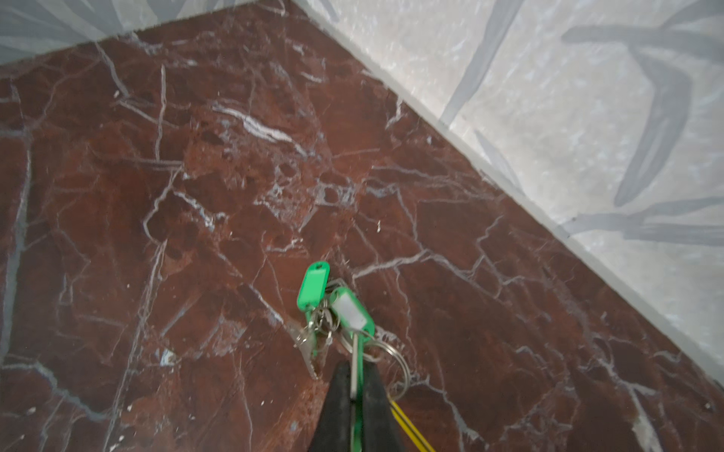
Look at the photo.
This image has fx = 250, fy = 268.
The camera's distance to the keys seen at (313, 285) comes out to 21 centimetres.
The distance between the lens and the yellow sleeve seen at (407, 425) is 19 centimetres.
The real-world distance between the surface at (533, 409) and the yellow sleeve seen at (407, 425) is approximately 11 centimetres.
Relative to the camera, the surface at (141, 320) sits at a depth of 20 centimetres.
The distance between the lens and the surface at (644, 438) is 21 centimetres.
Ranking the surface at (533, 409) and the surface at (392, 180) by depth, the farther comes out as the surface at (392, 180).
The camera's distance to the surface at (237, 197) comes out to 25 centimetres.
